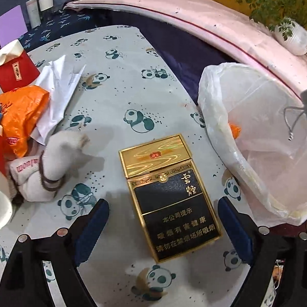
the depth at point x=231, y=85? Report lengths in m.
Roughly 0.225 m.

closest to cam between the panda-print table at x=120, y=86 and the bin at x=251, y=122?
The panda-print table.

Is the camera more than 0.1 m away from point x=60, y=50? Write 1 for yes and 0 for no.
1

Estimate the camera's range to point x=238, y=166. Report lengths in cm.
Roughly 12.7 cm.

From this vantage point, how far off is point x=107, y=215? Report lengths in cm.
Roughly 10.9 cm.

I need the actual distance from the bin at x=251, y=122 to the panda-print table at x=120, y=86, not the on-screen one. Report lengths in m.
Roughly 0.290 m.

